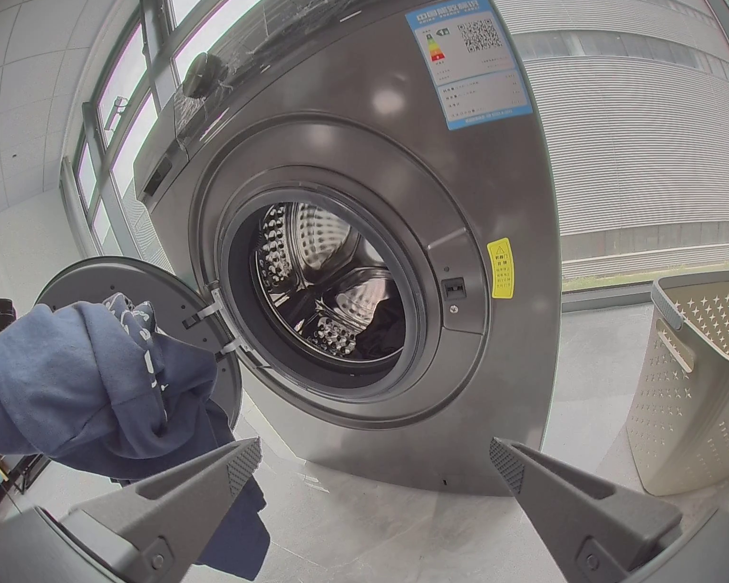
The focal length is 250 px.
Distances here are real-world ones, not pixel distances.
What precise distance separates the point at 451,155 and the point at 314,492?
0.716m

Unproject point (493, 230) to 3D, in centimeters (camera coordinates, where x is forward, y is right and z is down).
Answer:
(18.9, 10.6, -5.2)

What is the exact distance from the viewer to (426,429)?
1.067 ft

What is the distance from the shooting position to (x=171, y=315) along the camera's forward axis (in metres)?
0.344

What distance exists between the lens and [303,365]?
0.426 m

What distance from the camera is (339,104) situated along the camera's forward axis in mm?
191

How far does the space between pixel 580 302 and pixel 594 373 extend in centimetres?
38.6

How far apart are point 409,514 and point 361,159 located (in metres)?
0.613

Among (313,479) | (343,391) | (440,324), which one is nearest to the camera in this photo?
(440,324)

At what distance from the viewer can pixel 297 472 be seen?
566mm

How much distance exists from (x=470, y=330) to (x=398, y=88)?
23.0 centimetres

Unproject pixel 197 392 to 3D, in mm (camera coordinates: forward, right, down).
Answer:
(229, -188, 108)

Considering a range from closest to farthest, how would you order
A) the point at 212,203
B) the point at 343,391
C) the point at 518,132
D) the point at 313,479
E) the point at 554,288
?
1. the point at 518,132
2. the point at 554,288
3. the point at 212,203
4. the point at 343,391
5. the point at 313,479

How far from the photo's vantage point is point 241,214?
289 mm

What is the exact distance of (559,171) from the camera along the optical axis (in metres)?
0.662

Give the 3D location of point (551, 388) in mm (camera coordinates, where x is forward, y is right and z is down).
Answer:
(219, 208, 104)

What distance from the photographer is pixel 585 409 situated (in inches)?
17.10

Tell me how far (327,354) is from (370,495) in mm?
355

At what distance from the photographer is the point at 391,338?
1.421 ft

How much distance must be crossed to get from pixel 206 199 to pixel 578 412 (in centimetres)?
87.1

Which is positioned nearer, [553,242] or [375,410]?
[553,242]

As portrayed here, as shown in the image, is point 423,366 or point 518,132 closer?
point 518,132

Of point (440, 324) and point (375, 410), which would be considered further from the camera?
point (375, 410)
